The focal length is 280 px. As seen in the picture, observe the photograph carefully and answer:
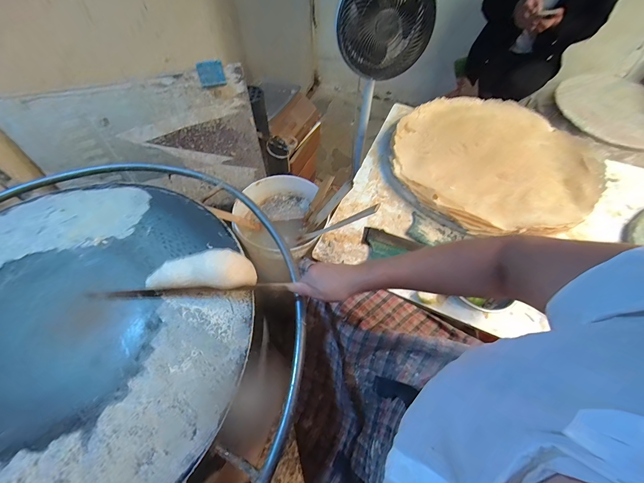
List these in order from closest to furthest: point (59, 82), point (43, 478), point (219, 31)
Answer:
point (43, 478) → point (59, 82) → point (219, 31)

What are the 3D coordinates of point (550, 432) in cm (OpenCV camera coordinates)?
(14.3, 12.0, 17.6)

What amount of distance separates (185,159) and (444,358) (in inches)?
34.85

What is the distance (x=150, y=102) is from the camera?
75.0 cm

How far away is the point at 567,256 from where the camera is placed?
0.303 m

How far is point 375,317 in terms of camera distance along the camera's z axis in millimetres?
588

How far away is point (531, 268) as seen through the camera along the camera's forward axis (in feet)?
1.079

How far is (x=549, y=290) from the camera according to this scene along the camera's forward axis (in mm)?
324

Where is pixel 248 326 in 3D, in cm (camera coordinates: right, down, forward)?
(-12.4, 14.4, 47.7)

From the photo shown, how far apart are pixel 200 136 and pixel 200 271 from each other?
0.563 meters

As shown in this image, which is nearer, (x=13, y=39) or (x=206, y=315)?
(x=206, y=315)

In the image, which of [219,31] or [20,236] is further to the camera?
[219,31]

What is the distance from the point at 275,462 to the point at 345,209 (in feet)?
2.061

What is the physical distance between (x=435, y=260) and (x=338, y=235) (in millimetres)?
418

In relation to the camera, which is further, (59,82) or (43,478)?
(59,82)

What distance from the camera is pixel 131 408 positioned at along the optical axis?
0.406 m

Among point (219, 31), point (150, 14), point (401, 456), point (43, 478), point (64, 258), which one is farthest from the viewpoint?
point (219, 31)

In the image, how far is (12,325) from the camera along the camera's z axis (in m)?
0.455

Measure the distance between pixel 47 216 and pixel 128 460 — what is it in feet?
1.629

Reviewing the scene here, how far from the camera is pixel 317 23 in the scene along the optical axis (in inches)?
78.95

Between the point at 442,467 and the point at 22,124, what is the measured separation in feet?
3.495

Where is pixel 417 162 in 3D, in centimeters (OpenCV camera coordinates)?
(30.8, -25.3, 90.5)

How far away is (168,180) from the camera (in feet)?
3.007
